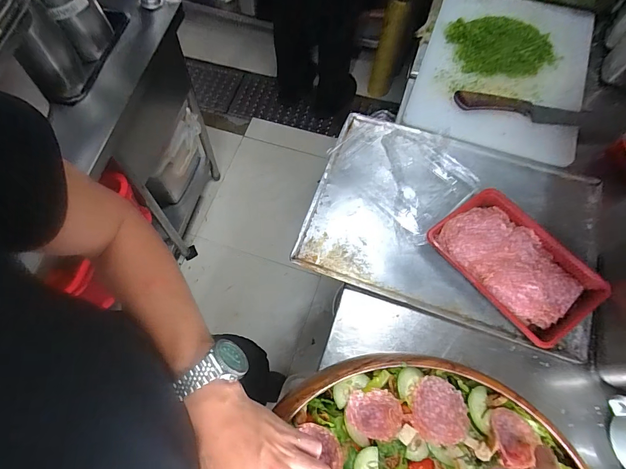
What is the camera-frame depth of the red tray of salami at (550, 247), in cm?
53.5
